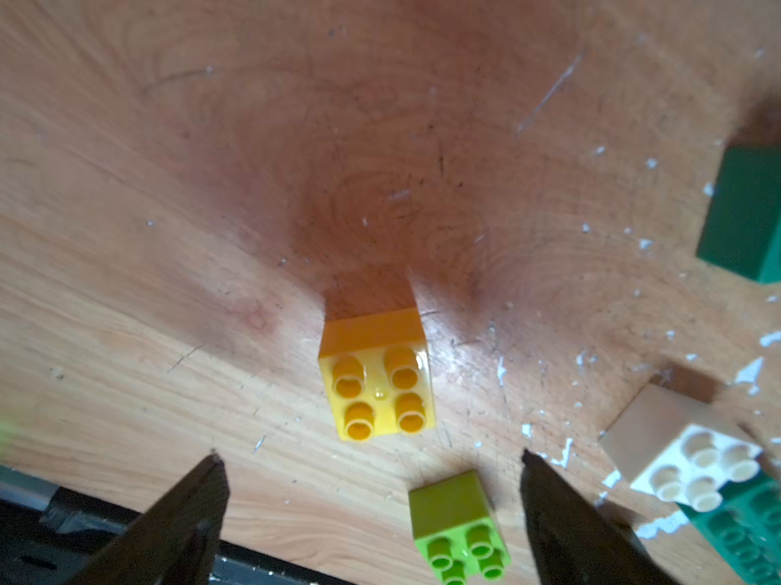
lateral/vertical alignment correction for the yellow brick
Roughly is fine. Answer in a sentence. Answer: Centering the claw on the yellow brick means moving it 0 centimeters to the right and 3 centimeters up.
